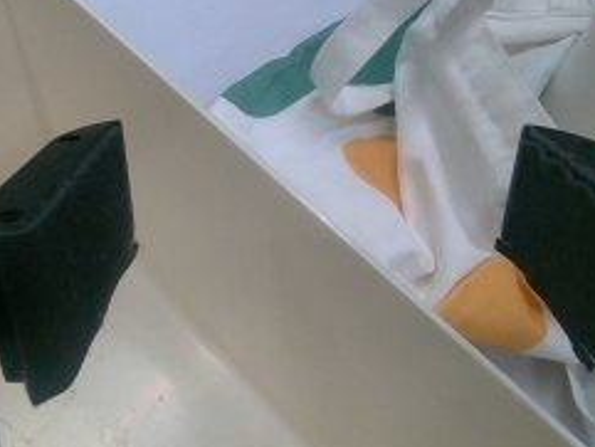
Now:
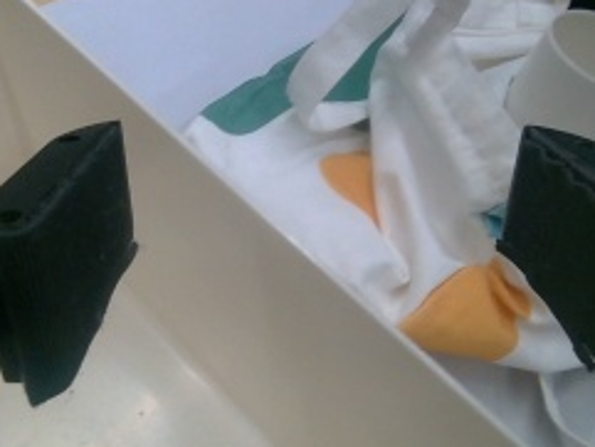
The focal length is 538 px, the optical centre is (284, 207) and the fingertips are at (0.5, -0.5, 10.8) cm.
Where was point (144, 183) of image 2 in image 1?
[161, 168]
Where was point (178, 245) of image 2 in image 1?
[200, 226]
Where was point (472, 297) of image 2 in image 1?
[500, 287]
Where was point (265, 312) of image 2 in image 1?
[292, 296]
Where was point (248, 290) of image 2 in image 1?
[274, 272]
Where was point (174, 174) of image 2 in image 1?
[198, 152]
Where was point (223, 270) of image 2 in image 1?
[248, 252]
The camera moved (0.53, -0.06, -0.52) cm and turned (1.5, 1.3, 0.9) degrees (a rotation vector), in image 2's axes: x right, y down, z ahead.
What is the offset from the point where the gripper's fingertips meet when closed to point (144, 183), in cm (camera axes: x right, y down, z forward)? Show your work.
In image 1: (161, 168)
Lens distortion: small
With the camera's turn undone = (161, 168) rotated by (-1.5, -1.3, -0.9) degrees = (148, 184)
Disparity in x = 148 - 144 = 4 px, too small to triangulate
Depth: about 18.7 cm
Right of the camera = (x - centre x) * depth / focal length = (144 - 284) * 18.7 / 538 = -4.9 cm
Down from the camera = (y - centre y) * depth / focal length = (183 - 207) * 18.7 / 538 = -0.8 cm
From the fingertips = (right, down, depth) - fingertips = (-4.9, -0.8, 18.7) - (0.5, -0.5, 10.8) = (-5.4, -0.3, 7.9) cm
Would closing now pinch that exact spot? no
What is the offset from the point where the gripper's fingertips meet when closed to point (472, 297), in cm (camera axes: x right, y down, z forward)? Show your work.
In image 1: (500, 287)
Lens distortion: small
With the camera's turn undone = (500, 287) rotated by (-1.5, -1.3, -0.9) degrees = (488, 297)
Disparity in x = 488 - 472 = 16 px
Pixels from centre = 488 - 284 = 204 px
Depth = (focal length * move right - pixels from centre * move ahead) / disparity = (538 * 0.53 - 204 * (-0.52)) / 16 = (285.14 - (-106.08)) / 16 = 391.22 / 16 = 24.5 cm
Right of the camera = (x - centre x) * depth / focal length = (472 - 284) * 24.5 / 538 = 8.6 cm
Down from the camera = (y - centre y) * depth / focal length = (297 - 207) * 24.5 / 538 = 4.1 cm
From the fingertips = (right, down, depth) - fingertips = (8.6, 4.1, 24.5) - (0.5, -0.5, 10.8) = (8.1, 4.6, 13.7) cm
Would closing now pinch that exact spot? no
